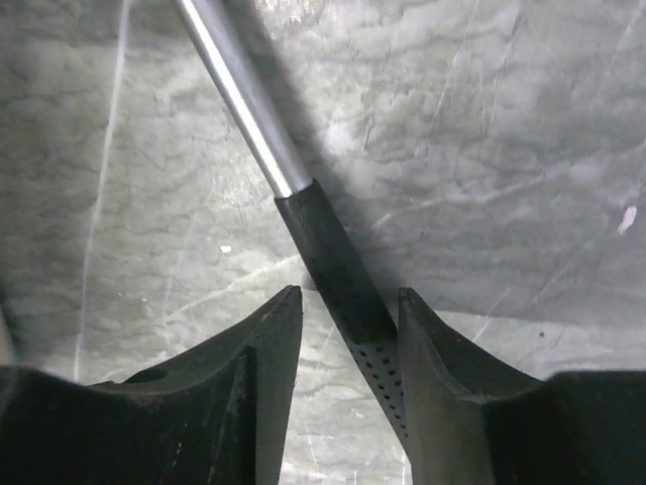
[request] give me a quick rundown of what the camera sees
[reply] A shiny metal shaft with a black dimpled grip lies diagonally on a scratched, mottled grey surface. Two black gripper fingers reach in from the bottom, on either side of the grip. There's a small pinkish mark on the surface at the right and part of something blurry at the left edge.
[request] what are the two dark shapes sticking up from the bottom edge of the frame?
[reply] They're the two black fingers of the gripper.
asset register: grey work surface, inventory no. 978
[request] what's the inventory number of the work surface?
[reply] The grey work surface is inventory no. 978.
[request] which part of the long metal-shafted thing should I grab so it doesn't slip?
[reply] The black textured grip
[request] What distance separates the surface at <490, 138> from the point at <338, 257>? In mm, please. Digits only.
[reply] 56
